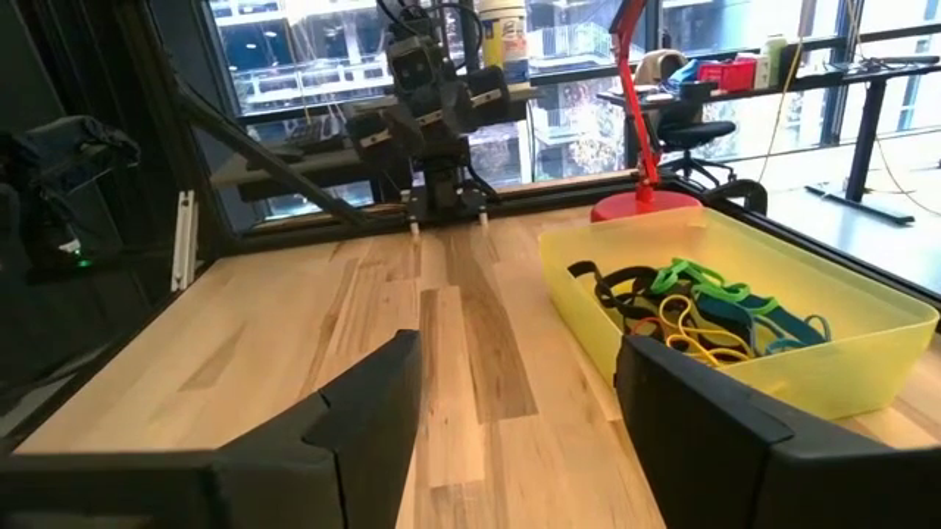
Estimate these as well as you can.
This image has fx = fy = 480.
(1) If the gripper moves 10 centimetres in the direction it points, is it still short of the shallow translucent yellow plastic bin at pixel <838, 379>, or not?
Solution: Yes.
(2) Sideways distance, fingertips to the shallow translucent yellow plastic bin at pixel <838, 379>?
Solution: Right by 20.1 centimetres.
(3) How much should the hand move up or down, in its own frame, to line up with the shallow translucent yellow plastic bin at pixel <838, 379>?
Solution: Down by 10.4 centimetres.
